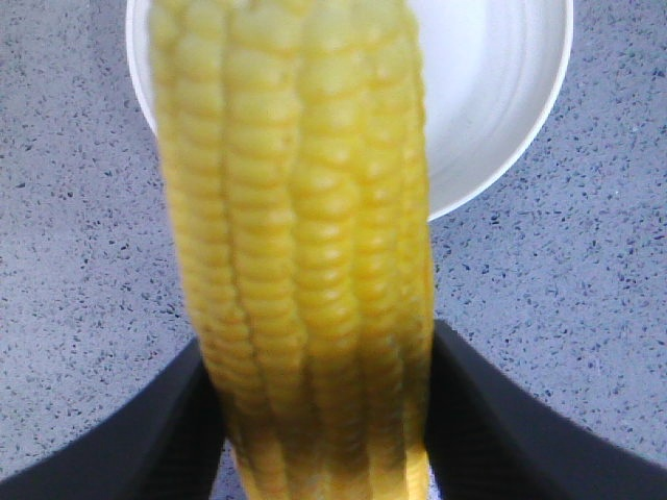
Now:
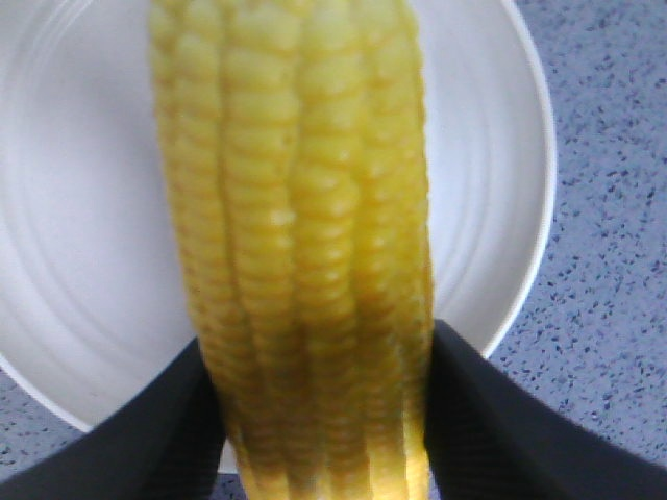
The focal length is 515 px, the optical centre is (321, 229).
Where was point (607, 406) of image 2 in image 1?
[630, 251]
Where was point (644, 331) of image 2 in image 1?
[658, 184]
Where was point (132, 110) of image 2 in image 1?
out of view
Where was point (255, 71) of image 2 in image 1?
moved
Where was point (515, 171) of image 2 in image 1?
[544, 25]
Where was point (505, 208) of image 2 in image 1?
[537, 55]
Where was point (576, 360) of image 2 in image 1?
[600, 206]
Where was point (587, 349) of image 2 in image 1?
[609, 196]
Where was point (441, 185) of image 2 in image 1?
[488, 48]
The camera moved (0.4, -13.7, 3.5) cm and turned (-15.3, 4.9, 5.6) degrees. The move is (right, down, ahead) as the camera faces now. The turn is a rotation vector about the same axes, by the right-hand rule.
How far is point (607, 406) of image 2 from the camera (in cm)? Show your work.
Match in image 1: (630, 251)
Lens distortion: small
Corrected for the turn = (630, 251) rotated by (15.3, -4.9, -5.6) degrees = (575, 86)
Shift in y = 86 - 406 = -320 px
Pixels from centre = 86 - 229 = -143 px
Depth = (focal length * move down - pixels from centre * move ahead) / shift = (515 * (-13.7) - (-143) * 3.5) / (-320) = (-7055.5 - (-500.5)) / (-320) = -6555 / (-320) = 20.5 cm
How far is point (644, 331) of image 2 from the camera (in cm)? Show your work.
Match in image 1: (658, 184)
Lens distortion: small
Corrected for the turn = (658, 184) rotated by (15.3, -4.9, -5.6) degrees = (606, 13)
Shift in y = 13 - 331 = -318 px
Pixels from centre = 13 - 229 = -216 px
Depth = (focal length * move down - pixels from centre * move ahead) / shift = (515 * (-13.7) - (-216) * 3.5) / (-318) = (-7055.5 - (-756)) / (-318) = -6299.5 / (-318) = 19.8 cm
